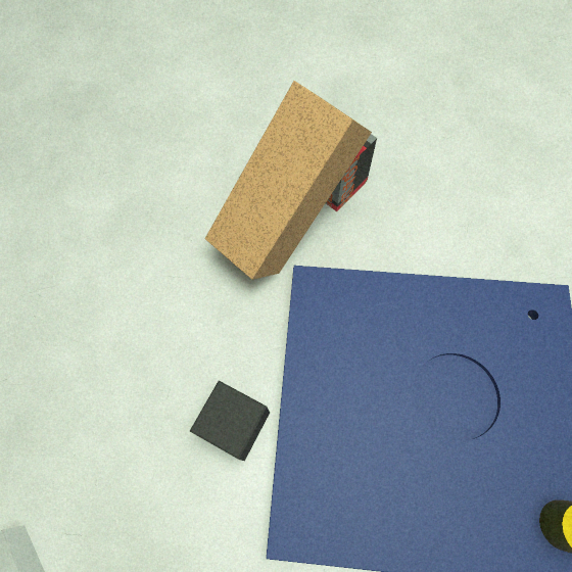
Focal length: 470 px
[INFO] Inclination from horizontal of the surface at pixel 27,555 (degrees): 90
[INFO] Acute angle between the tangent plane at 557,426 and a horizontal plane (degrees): 0
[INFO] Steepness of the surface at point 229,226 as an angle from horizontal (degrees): 37
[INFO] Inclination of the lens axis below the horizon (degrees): 68
